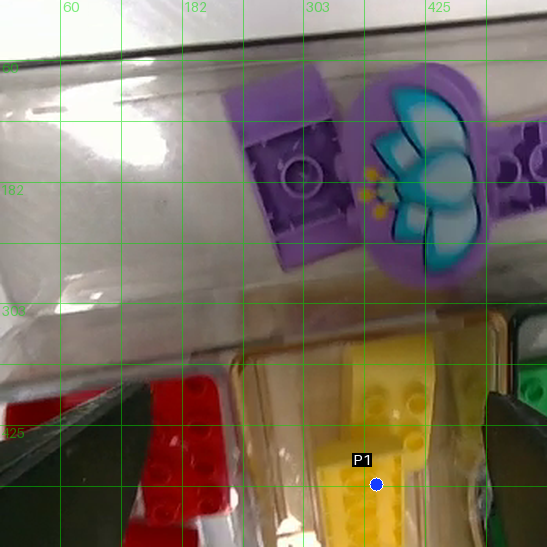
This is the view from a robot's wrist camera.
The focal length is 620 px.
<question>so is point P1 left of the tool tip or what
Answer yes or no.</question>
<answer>no</answer>
